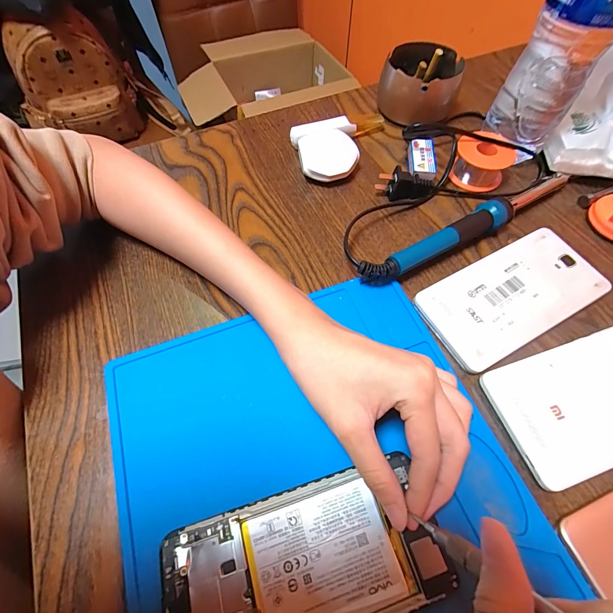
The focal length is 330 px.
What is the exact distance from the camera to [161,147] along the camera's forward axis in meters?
0.35

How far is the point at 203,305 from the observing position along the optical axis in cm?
26.1

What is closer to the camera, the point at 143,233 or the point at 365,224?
the point at 143,233

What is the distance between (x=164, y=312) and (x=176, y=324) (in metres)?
0.01

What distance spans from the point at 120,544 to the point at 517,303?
305mm

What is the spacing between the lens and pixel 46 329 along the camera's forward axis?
250 millimetres

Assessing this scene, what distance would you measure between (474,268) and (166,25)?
1.15m

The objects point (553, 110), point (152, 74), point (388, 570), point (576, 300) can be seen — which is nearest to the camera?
point (388, 570)

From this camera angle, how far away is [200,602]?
6.59 inches

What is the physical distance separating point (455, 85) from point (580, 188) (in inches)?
6.54

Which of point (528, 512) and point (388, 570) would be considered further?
point (528, 512)

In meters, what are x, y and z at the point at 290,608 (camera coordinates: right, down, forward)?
(-0.008, 0.153, 0.166)

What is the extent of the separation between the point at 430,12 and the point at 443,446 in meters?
1.53

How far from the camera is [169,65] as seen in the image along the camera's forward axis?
3.659 feet

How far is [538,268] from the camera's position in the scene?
262 mm

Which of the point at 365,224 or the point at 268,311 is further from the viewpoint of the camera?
the point at 365,224

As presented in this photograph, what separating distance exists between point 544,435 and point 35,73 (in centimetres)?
99.5

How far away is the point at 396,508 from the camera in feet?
0.57

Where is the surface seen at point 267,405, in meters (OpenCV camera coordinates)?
(-0.026, 0.067, 0.220)

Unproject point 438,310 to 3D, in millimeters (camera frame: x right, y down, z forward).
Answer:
(99, 3, 246)

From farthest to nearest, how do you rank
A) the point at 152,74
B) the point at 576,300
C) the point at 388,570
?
the point at 152,74, the point at 576,300, the point at 388,570

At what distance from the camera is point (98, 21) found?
79.4 cm

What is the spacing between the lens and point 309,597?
168 millimetres
